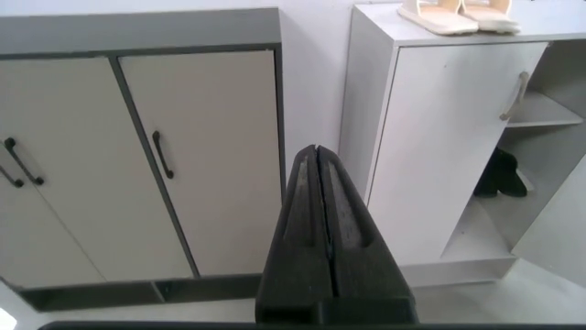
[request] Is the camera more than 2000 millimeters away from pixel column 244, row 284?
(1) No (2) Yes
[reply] 1
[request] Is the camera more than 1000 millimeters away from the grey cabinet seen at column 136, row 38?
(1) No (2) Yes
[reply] 1
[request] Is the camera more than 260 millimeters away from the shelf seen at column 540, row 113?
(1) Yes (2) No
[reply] 1
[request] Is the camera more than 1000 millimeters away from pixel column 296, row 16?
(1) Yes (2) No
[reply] 2
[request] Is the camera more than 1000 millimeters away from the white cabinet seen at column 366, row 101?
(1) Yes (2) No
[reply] 2
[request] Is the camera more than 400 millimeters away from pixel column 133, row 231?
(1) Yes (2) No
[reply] 1
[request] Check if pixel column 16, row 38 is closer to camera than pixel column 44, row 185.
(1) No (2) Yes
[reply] 2
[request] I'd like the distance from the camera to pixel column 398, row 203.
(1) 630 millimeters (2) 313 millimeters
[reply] 1
